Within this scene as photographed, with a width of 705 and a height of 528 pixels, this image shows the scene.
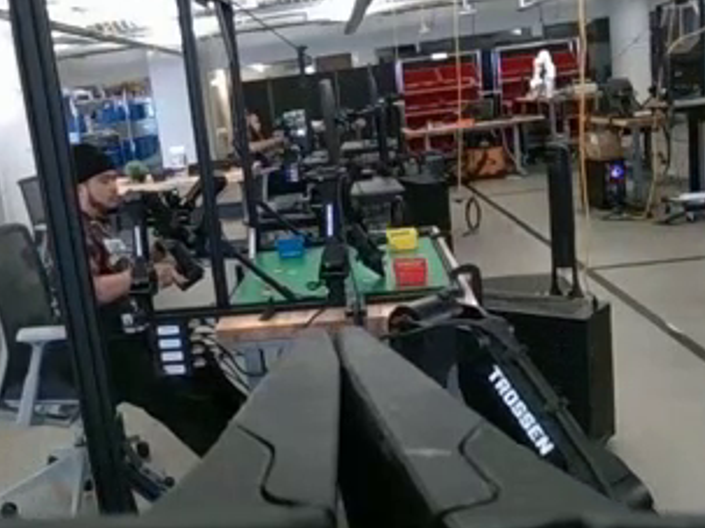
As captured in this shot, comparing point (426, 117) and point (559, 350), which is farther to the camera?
point (426, 117)

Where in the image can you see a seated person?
(108,250)

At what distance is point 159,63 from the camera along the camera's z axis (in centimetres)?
521.8

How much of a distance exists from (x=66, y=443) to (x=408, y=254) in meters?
1.76

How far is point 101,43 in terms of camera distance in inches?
197.48

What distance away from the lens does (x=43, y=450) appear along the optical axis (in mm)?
3234

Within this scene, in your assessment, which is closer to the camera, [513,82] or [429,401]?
[429,401]

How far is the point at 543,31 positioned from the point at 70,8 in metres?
3.30

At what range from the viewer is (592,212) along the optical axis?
6.26 meters

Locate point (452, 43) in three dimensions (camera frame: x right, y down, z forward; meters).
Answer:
(0.696, -1.582, 5.506)

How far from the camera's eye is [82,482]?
9.544ft

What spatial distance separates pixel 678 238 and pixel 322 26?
2925mm

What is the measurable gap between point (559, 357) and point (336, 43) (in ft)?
10.32

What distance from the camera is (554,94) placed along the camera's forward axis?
5630 millimetres

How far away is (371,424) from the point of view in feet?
0.27

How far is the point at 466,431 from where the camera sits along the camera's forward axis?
0.08 meters

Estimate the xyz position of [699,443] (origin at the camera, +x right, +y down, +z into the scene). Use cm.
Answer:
(130.4, 68.0, 309.2)
